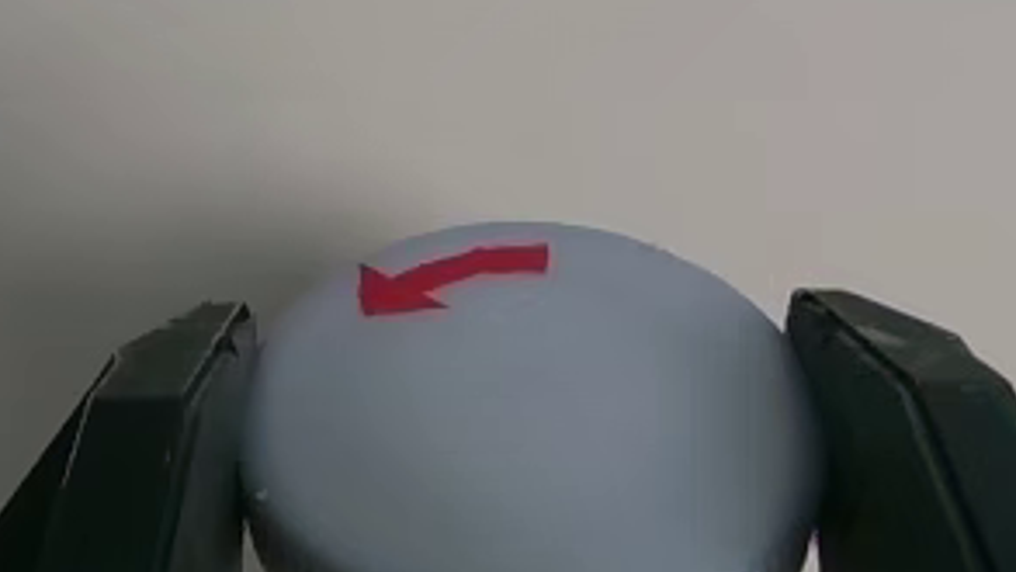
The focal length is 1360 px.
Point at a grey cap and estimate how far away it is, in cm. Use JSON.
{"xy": [535, 448], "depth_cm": 10.8}
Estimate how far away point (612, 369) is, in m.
0.116
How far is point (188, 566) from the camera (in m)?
0.091
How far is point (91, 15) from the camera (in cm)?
22.0
